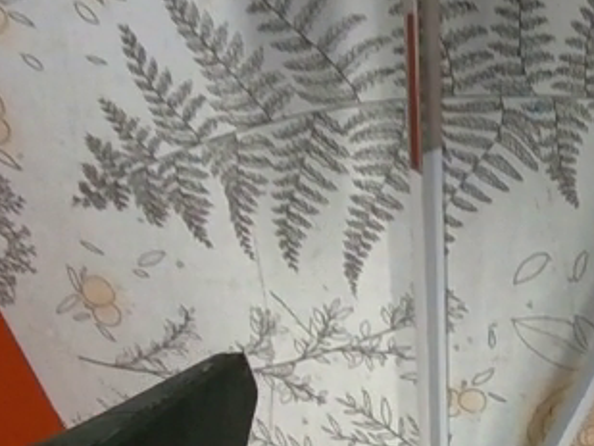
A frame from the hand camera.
I need to know if the spot at (318, 266) is closer than 10 centimetres to the camera.
No
Need depth of the spot at (56, 41) from the camera. Report lengths in cm. Number only.
24
What is the depth value of the spot at (173, 54)? Report lengths in cm. Number only.
23
